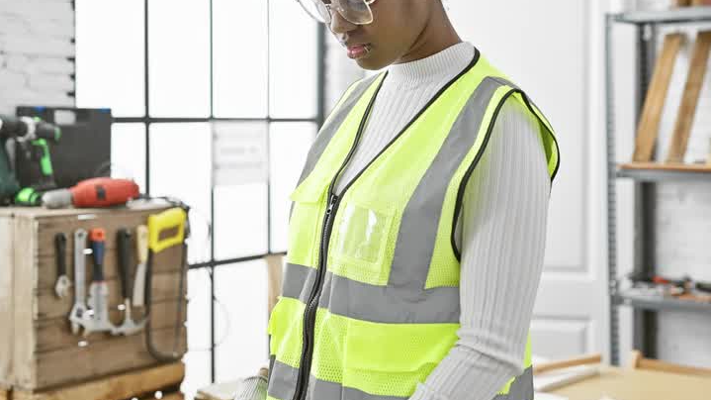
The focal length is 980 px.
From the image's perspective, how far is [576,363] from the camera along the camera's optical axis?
2864mm

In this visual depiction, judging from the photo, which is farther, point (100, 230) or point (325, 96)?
point (325, 96)

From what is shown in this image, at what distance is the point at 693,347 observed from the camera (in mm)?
4477

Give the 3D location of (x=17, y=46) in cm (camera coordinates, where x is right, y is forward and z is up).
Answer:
(-110, 319, 50)

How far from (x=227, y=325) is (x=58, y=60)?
1453 millimetres

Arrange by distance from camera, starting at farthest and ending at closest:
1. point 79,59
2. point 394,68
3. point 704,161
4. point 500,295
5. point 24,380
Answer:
point 704,161
point 79,59
point 24,380
point 394,68
point 500,295

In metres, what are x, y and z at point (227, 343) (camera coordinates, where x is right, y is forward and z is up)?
(-0.55, 4.29, -0.61)

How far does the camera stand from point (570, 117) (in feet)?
14.6

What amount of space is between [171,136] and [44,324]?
1.34 meters

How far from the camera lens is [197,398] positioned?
10.8ft

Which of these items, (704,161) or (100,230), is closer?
(100,230)

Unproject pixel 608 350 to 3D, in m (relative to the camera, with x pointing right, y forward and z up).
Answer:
(1.14, 4.48, -0.68)

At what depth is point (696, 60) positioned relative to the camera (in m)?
4.25

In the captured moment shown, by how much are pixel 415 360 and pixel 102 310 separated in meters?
1.87

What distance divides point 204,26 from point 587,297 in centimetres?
208

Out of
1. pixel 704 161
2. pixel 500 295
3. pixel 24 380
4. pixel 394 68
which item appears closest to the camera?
pixel 500 295

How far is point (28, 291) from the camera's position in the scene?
271cm

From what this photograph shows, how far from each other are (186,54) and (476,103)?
9.69ft

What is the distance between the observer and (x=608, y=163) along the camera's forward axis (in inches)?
169

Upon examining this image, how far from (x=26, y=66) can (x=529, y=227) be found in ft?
8.19

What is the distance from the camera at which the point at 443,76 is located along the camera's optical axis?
128 cm

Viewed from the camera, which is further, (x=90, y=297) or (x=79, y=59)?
(x=79, y=59)

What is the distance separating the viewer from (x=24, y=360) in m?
2.74
